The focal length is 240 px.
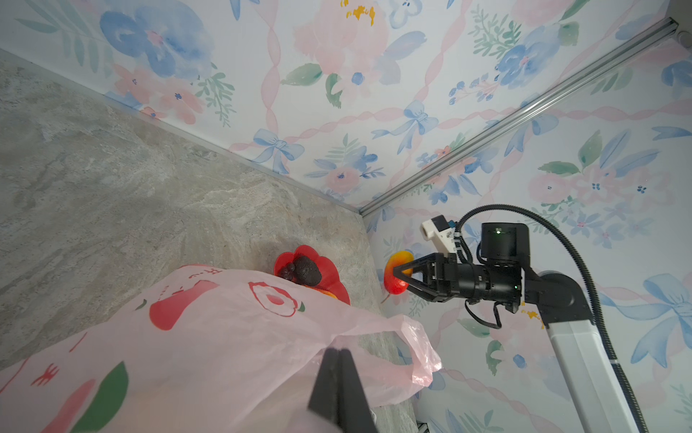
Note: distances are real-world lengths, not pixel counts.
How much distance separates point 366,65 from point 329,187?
413 millimetres

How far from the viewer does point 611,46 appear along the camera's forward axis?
2.065ft

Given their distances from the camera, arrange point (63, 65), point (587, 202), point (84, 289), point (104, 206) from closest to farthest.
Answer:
point (84, 289) < point (104, 206) < point (63, 65) < point (587, 202)

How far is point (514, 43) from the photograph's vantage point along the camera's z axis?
22.48 inches

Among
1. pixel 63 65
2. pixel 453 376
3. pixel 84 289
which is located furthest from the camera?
pixel 453 376

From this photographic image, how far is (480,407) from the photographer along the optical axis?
0.69 metres

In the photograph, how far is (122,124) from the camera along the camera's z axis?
0.44 meters

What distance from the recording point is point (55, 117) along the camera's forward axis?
0.37 metres

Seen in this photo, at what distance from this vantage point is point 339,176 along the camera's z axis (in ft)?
2.75

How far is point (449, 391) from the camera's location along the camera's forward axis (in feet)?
2.44

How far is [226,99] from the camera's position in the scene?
51.8cm

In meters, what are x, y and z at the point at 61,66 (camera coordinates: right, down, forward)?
(-0.464, -0.243, 0.401)

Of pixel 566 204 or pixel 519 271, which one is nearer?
pixel 519 271

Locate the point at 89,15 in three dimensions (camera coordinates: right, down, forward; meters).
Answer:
(-0.375, -0.291, 0.362)

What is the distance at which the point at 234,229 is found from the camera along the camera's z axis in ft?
1.73

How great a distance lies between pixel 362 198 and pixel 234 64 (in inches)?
25.01

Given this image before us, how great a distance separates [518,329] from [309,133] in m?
0.77

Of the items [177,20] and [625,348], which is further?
[625,348]

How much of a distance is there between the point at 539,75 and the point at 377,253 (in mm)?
720

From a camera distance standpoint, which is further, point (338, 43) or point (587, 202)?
point (587, 202)

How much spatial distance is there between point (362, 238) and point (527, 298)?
2.041 ft

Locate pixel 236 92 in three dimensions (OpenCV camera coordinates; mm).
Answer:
(-220, -259, 513)

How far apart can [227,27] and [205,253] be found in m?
0.38
